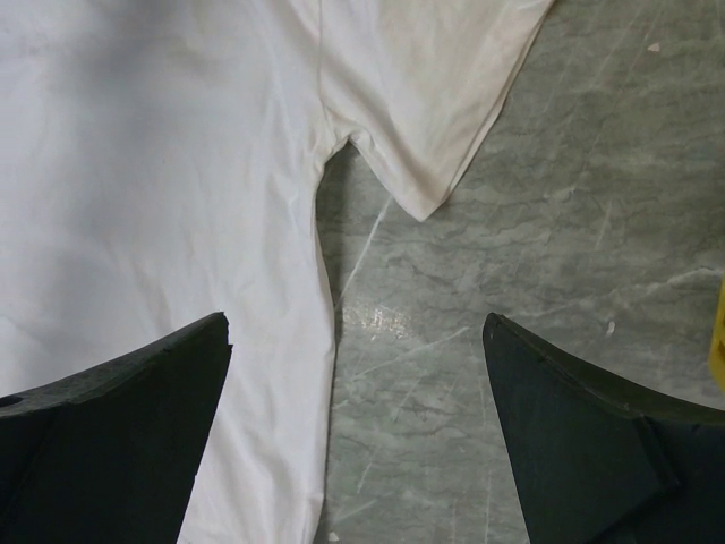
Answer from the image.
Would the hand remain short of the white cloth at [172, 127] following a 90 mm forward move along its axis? Yes.
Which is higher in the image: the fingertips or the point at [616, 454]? In the image, the fingertips appear higher than the point at [616, 454].
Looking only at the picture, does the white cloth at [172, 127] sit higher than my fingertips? Yes.
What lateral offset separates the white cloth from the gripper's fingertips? 144 mm to the left, more or less.
